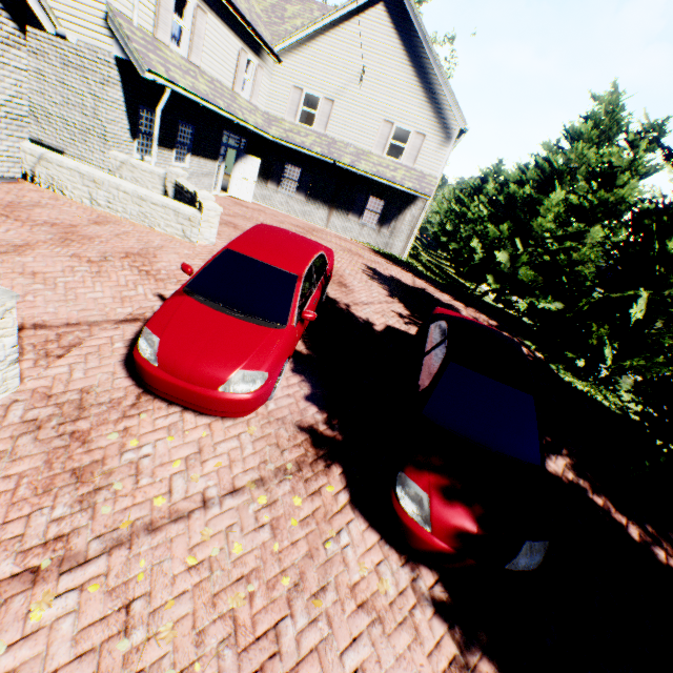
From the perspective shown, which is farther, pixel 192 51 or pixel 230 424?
pixel 192 51

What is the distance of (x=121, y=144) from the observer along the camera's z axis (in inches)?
419

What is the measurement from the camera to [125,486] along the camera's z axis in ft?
11.8

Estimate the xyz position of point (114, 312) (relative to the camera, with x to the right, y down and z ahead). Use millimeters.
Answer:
(-3676, -391, 5562)

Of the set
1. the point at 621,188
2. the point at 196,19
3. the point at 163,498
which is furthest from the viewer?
the point at 621,188

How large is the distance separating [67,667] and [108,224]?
805 centimetres

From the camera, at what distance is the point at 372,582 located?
3.57m

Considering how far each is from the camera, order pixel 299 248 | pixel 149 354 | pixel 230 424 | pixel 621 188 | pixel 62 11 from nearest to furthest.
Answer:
pixel 149 354 → pixel 230 424 → pixel 299 248 → pixel 62 11 → pixel 621 188

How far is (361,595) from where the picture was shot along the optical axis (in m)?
3.43

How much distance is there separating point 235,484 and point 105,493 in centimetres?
129

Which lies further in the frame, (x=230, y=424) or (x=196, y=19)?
(x=196, y=19)

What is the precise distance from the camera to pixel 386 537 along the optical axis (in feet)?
13.1

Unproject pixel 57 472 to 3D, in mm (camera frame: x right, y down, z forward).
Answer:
(-2906, 1417, 3502)

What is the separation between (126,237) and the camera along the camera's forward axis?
7473 millimetres

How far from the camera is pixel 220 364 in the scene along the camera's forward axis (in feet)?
13.9

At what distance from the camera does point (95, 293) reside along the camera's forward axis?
18.7 ft

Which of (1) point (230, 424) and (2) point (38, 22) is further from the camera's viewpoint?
(2) point (38, 22)

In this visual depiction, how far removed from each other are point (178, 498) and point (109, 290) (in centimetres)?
407

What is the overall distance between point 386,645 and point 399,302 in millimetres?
7868

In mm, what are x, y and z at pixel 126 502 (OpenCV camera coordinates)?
(-2167, 1711, 3477)

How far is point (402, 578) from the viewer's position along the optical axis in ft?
12.1

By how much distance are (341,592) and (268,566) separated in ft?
2.56

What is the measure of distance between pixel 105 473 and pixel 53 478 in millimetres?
450
